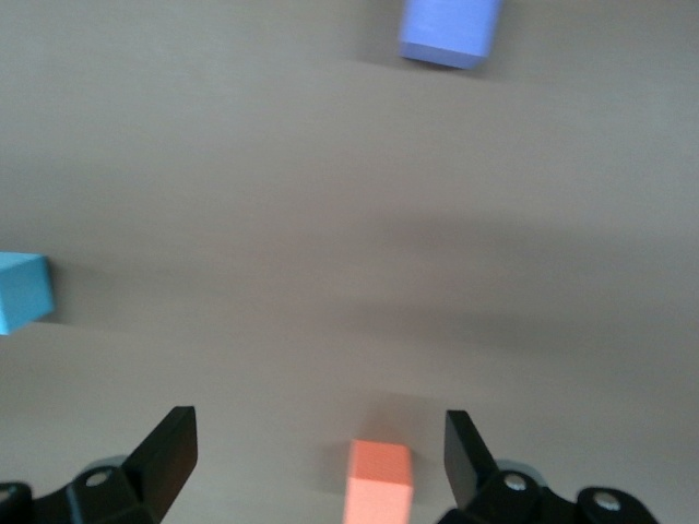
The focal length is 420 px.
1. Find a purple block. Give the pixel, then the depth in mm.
450,30, 296 millimetres
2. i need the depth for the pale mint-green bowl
pale mint-green bowl not found
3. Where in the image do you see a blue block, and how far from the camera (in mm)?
23,290, 407 millimetres
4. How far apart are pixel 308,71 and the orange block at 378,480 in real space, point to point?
approximately 392 millimetres
